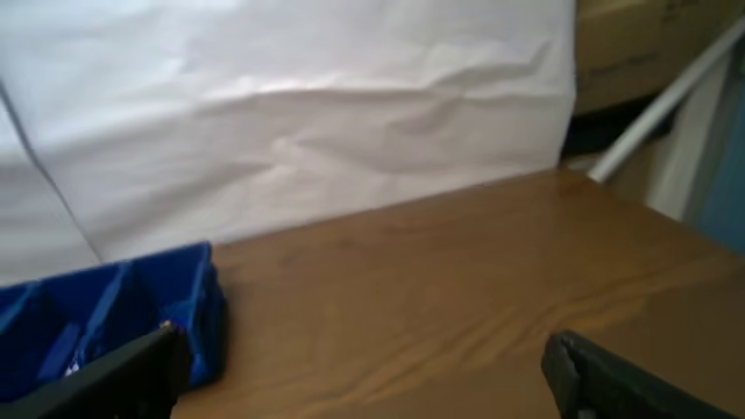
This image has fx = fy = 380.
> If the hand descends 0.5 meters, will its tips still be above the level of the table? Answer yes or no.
No.
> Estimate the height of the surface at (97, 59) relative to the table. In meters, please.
It's 0.294 meters up.
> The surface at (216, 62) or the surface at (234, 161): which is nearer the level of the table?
The surface at (234, 161) is lower.
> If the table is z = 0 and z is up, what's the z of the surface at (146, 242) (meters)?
It's 0.035 meters up.
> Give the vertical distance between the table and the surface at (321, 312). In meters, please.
Its height is 0.000 meters.
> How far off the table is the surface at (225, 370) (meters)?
It's 0.000 meters up.
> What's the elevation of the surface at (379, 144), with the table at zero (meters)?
It's 0.119 meters up.
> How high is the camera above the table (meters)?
The camera is at 0.324 meters.
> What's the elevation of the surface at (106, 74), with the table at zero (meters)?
It's 0.276 meters up.
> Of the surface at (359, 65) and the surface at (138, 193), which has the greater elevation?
It's the surface at (359, 65).
